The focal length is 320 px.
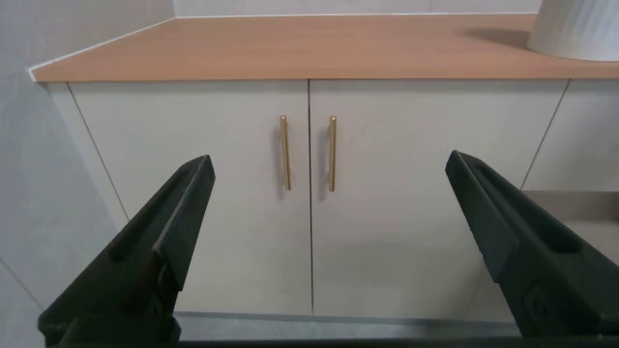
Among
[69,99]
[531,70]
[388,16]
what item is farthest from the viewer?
[388,16]

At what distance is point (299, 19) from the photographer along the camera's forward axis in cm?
85.1

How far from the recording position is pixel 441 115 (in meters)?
0.488

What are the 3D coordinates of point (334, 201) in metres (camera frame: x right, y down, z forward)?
(0.047, 0.045, 0.599)

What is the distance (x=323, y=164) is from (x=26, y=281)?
19.62 inches

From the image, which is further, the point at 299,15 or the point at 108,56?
the point at 299,15

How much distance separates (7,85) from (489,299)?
40.19 inches

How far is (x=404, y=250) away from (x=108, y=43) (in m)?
0.740

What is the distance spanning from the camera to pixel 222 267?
725mm

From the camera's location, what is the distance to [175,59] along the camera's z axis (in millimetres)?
503

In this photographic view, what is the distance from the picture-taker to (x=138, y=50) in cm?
56.3

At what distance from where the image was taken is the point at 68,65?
49.7cm

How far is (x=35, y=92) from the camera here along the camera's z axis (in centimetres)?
48.0

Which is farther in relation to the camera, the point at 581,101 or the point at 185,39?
the point at 185,39

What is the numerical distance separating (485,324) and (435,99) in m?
0.677

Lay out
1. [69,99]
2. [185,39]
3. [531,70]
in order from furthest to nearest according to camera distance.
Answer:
[185,39]
[69,99]
[531,70]

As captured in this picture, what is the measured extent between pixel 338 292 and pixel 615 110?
0.620 metres

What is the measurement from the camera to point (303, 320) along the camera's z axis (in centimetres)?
91.8

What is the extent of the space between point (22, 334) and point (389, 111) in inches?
25.80

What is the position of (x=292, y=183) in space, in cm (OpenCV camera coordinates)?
(-3.0, 1.0, 57.6)

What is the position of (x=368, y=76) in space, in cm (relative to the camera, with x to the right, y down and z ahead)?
(8.5, -14.4, 45.1)

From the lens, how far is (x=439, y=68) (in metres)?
0.443
